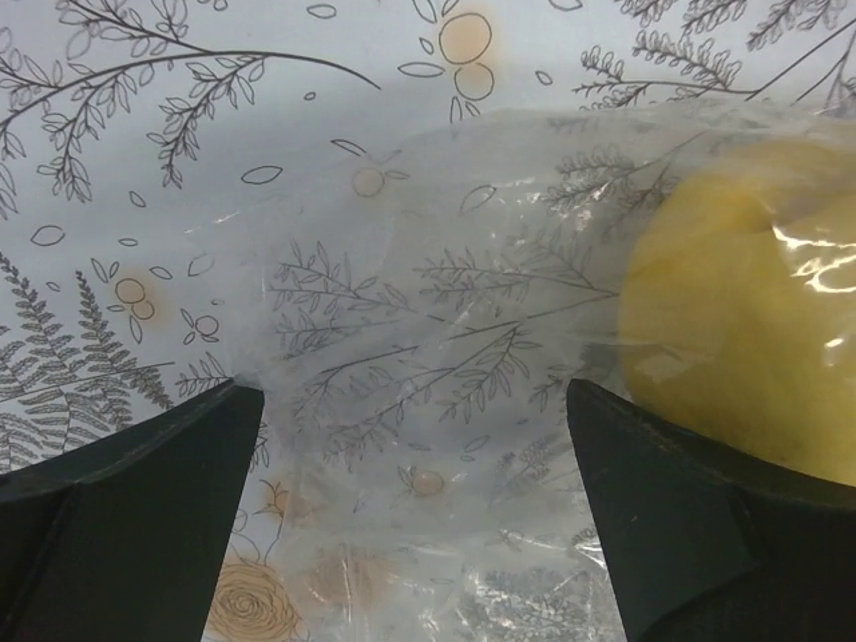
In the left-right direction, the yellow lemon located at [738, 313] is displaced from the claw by 6.5 cm right.
